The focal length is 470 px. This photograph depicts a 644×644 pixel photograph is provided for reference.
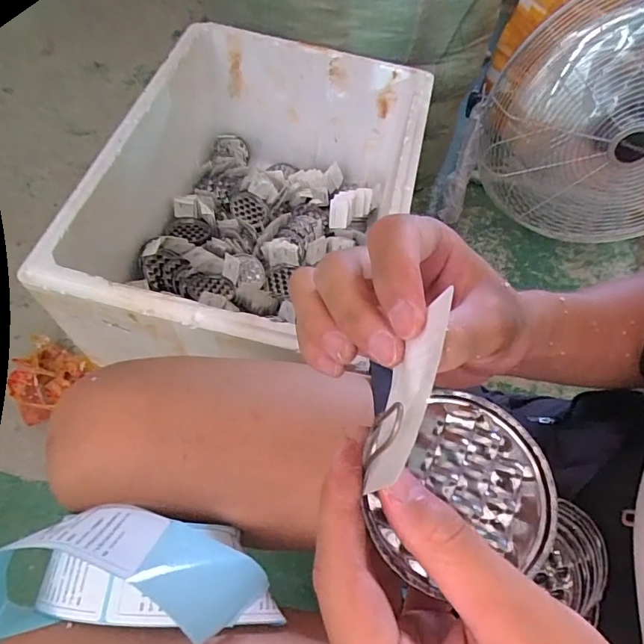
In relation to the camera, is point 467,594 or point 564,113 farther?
point 564,113

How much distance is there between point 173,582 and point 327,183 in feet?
2.737

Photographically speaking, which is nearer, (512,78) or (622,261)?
(512,78)

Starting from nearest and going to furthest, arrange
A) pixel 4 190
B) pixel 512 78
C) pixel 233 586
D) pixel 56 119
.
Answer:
1. pixel 233 586
2. pixel 512 78
3. pixel 4 190
4. pixel 56 119

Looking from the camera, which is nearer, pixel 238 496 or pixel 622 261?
pixel 238 496

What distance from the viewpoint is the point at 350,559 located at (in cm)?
15.1

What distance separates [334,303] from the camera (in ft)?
0.638

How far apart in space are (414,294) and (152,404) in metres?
0.201

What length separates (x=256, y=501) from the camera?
0.999 feet

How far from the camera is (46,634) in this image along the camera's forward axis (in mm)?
254

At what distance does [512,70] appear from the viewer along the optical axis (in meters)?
0.786

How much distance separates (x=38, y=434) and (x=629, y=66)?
115.0 cm

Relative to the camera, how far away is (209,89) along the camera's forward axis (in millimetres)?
911

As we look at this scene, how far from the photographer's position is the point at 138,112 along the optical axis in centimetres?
73.0

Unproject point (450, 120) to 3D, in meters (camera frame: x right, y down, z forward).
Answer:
(0.285, -0.445, 1.041)

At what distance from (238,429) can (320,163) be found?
0.863 metres

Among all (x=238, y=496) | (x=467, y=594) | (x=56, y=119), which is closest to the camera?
(x=467, y=594)

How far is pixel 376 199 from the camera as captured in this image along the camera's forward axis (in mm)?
982

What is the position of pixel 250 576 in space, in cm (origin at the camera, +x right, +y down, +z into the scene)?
(-4.2, 15.1, 27.9)

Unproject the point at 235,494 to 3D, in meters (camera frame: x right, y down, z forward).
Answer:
(-0.055, 0.110, 0.300)

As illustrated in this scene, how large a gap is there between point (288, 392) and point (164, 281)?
531 millimetres

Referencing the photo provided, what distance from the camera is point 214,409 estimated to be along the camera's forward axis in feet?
1.018

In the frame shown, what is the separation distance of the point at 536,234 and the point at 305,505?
92.2 cm
